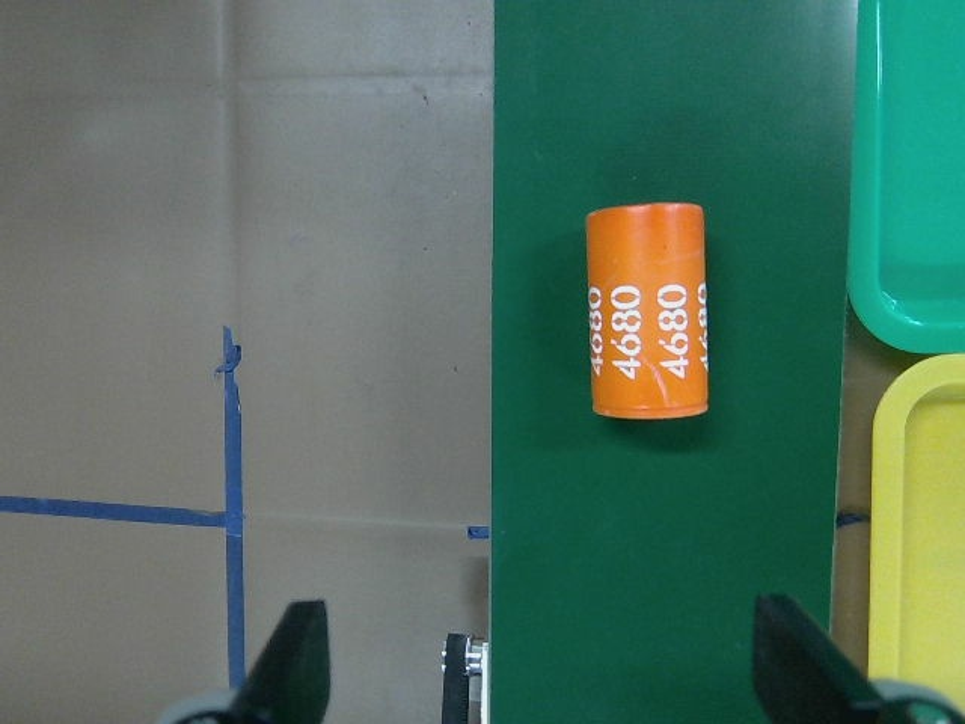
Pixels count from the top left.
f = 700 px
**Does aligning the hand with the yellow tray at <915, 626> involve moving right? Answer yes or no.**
yes

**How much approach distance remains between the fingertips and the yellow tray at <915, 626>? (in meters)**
The yellow tray at <915, 626>: 0.193 meters.

